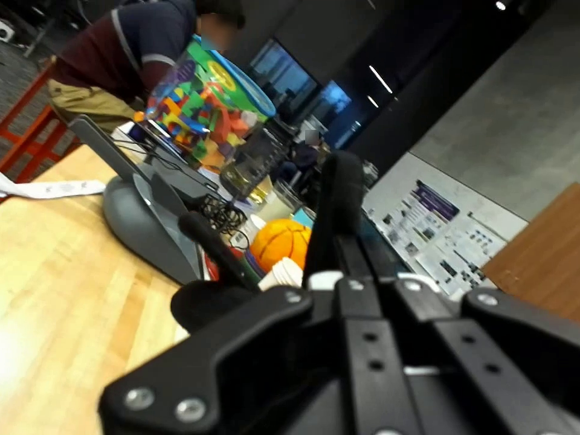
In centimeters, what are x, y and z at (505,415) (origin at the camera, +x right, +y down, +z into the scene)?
(3.5, 3.3, 7.4)

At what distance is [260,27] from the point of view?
14.059ft

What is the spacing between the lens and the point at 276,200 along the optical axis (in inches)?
38.65

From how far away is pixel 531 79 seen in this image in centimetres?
408.1

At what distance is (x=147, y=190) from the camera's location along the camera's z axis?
65.1cm

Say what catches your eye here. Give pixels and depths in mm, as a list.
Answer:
- held glove (338, 205): 164 mm
- person (133, 55): 1324 mm

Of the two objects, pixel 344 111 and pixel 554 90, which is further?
pixel 344 111

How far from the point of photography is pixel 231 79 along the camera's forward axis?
1.027 metres

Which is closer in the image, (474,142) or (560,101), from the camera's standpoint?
(560,101)

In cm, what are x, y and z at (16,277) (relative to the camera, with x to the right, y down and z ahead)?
(-27.4, 6.0, 43.7)

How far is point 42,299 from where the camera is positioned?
442 mm

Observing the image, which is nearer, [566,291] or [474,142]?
[566,291]

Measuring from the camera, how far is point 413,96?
4.755 metres

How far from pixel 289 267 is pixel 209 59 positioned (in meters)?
0.563

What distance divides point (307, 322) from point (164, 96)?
1009 mm

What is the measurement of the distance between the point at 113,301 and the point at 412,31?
4715mm

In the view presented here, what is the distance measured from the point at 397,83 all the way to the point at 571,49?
1534 millimetres

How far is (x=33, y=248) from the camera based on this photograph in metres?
0.489
